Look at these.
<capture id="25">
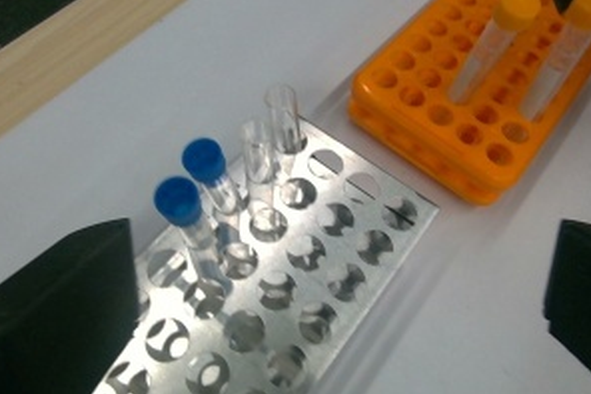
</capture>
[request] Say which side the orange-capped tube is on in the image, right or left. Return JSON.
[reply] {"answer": "right"}
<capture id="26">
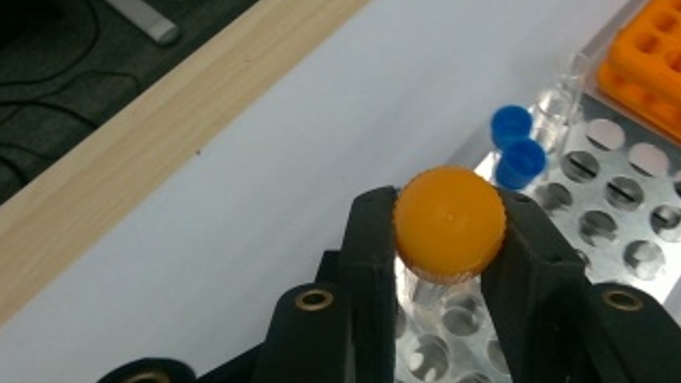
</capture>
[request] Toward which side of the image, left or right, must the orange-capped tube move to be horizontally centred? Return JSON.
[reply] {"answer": "left"}
